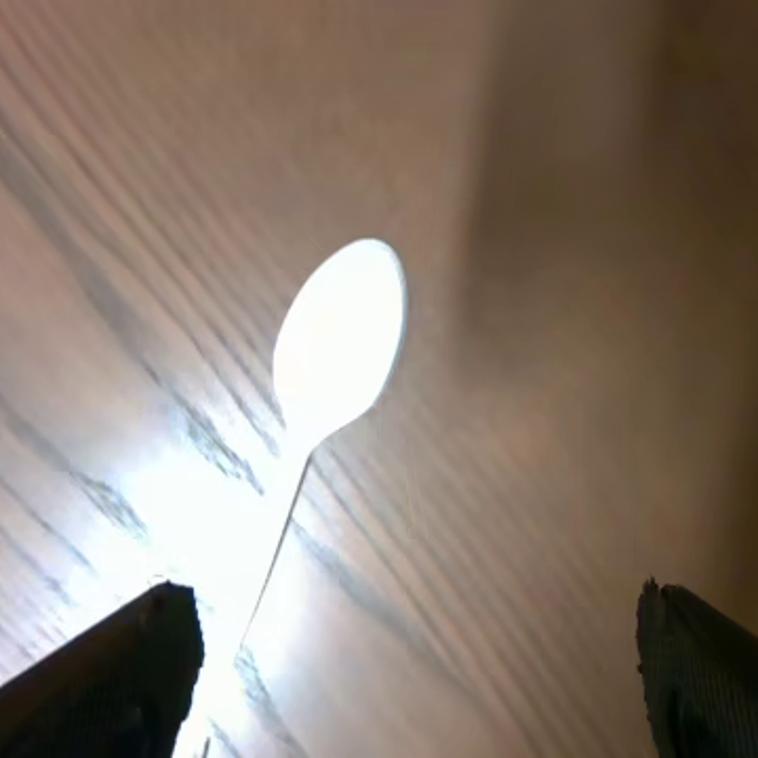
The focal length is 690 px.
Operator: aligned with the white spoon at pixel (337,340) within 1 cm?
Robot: No.
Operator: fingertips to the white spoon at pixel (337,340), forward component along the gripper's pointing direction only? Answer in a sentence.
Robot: Ignoring sideways offset, the white spoon at pixel (337,340) is ahead of the fingertips along the tool axis by 13.1 cm.
